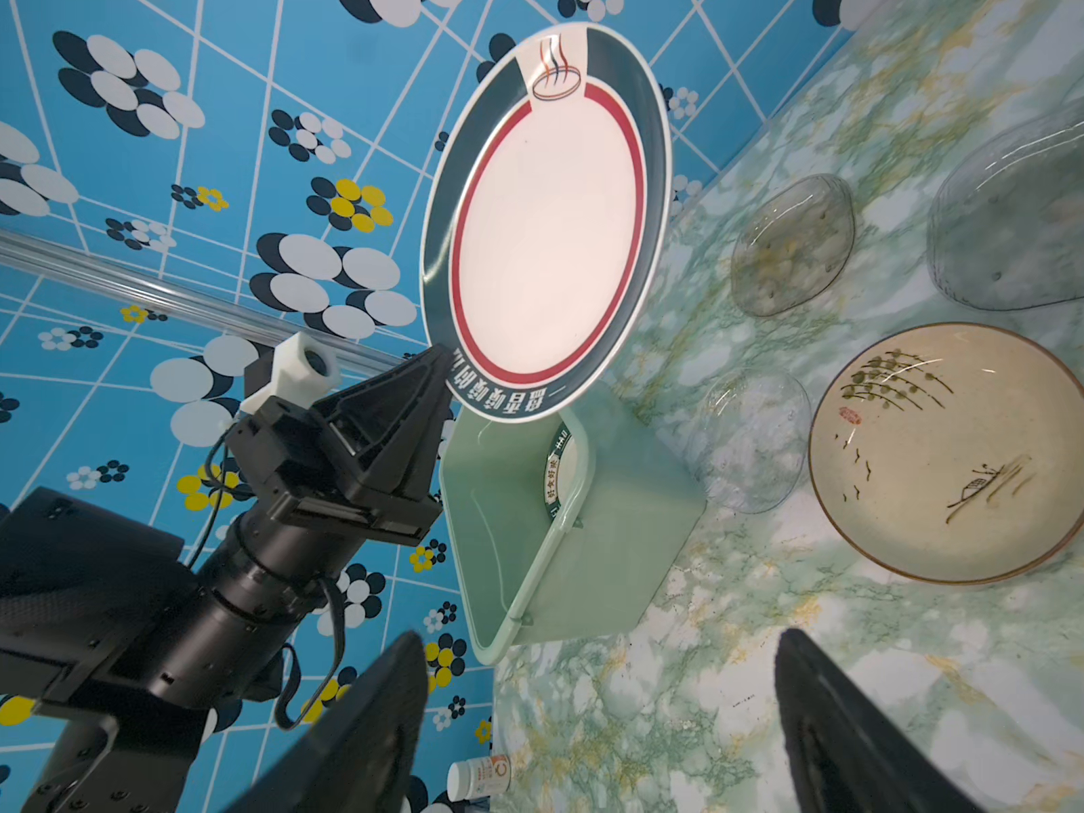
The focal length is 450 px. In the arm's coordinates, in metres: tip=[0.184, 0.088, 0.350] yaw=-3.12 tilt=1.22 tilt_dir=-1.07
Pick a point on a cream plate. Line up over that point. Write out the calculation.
Cream plate: pixel (953, 450)
Going straight down, the gripper lands at: (1028, 670)
Offset right in the image ~ 0.008 m, after correcting for the viewing angle (in raw pixels, the point is left of the landing spot)
Offset up in the image ~ 0.134 m
Image right, in the arm's axes = (cos(yaw), sin(yaw)) = (cos(-3.12), sin(-3.12)) = (-1.000, -0.022)
Image up, in the arm's axes = (-sin(yaw), cos(yaw)) = (0.022, -1.000)
Move = offset right * image right + offset up * image up = 0.008 * (-1.000, -0.022) + 0.134 * (0.022, -1.000) = (-0.005, -0.134) m
Target = tip + move = (0.184, 0.088) + (-0.005, -0.134) = (0.179, -0.046) m
Length of the move = sqrt((-0.005)**2 + (-0.134)**2) = 0.134 m
Lined up before moving (within 0.02 m)? 0.134 >= 0.02, so no
